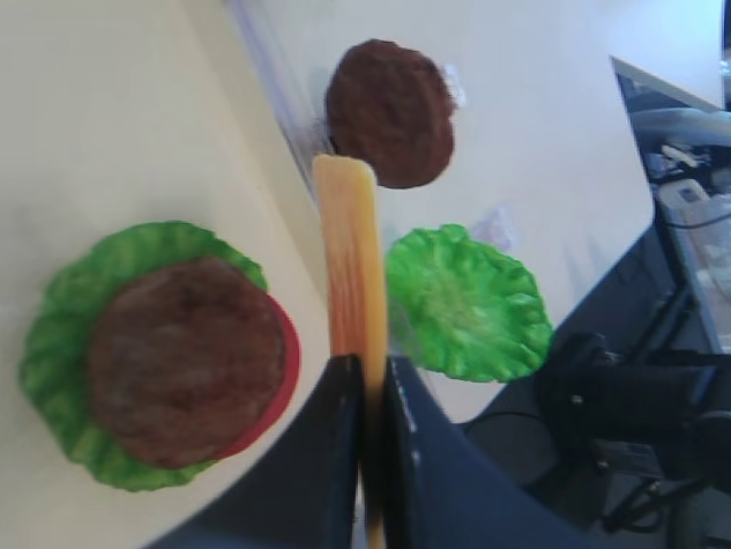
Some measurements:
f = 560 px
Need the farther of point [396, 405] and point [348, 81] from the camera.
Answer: point [348, 81]
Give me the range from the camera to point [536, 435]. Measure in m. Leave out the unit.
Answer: 0.527
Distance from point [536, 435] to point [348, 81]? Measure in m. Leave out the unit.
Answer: 0.369
